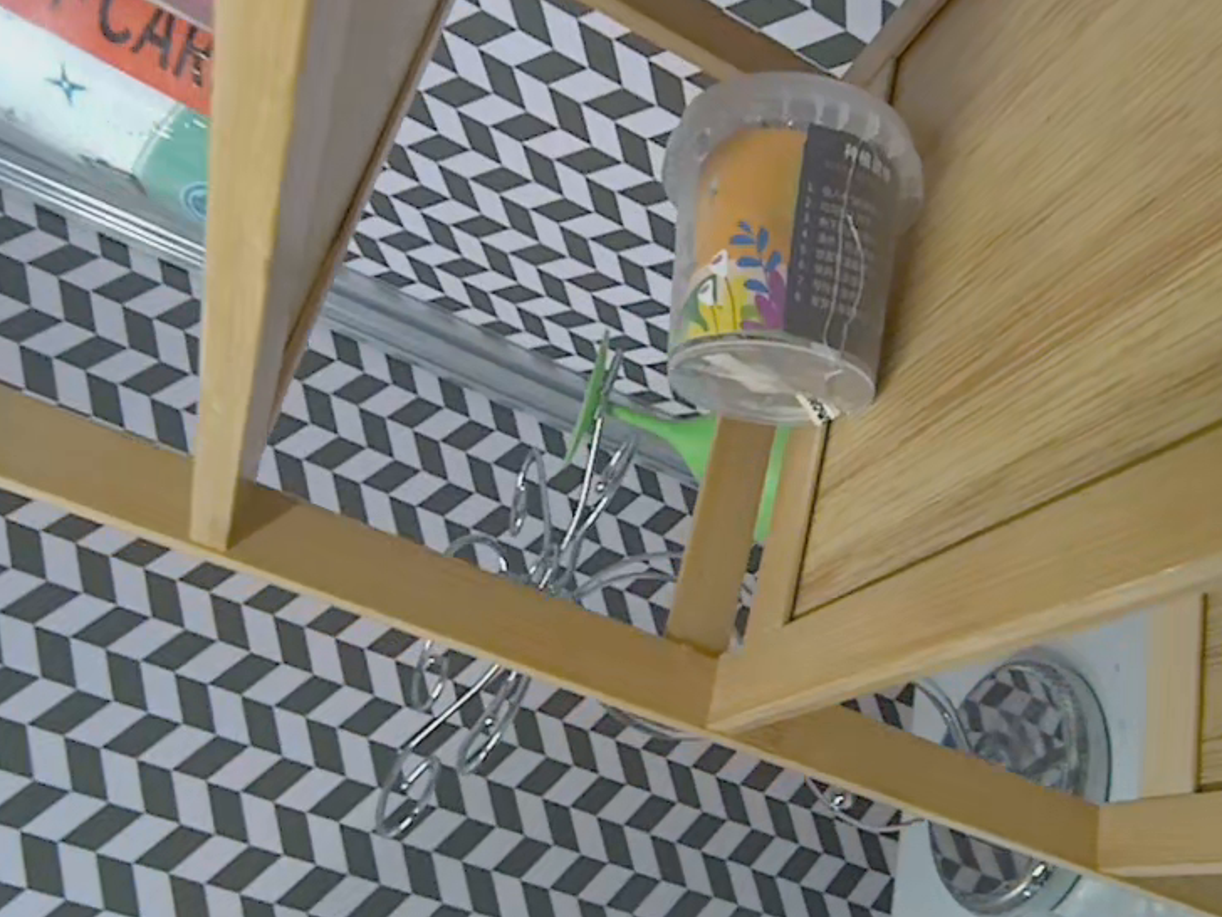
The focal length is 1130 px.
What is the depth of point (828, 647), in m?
0.247
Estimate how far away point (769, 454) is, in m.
0.337
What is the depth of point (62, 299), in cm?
73.1
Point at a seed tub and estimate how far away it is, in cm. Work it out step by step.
Position in the image: (789, 249)
Opposite edges: (677, 248), (897, 248)
Size in the image = 897 − 677 = 220 px
True size ≈ 5.3 cm
Distance = focal length × true size ÷ size in the image = 1130 × 5.3 ÷ 220 = 27.2 cm
